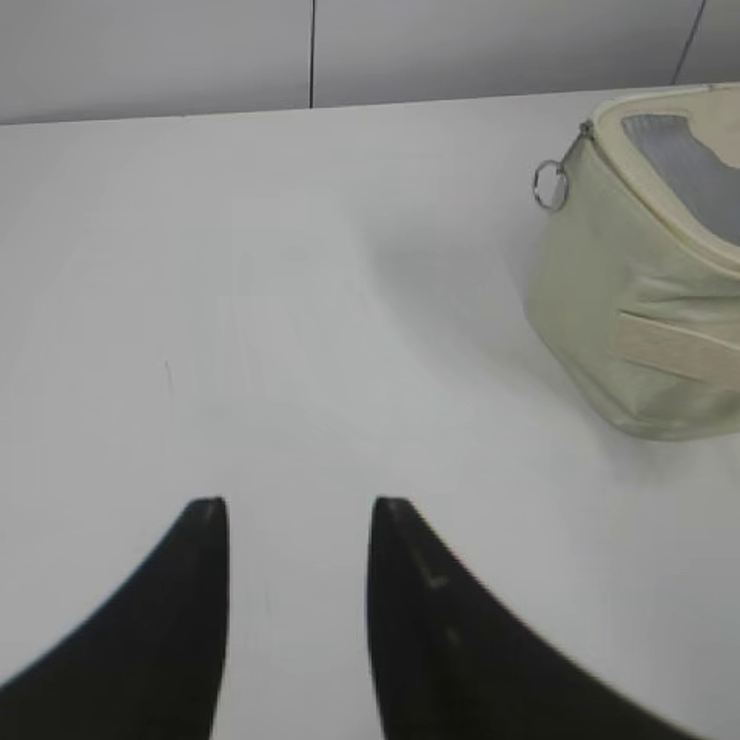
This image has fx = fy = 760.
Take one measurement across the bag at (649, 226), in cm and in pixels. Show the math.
Actual size ≈ 20.0 cm
Endpoints: (649, 93), (649, 438)
Size in pixels = 438 - 93 = 345 px
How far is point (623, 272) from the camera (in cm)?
40.4
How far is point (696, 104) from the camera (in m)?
0.437
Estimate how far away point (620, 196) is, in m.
0.391
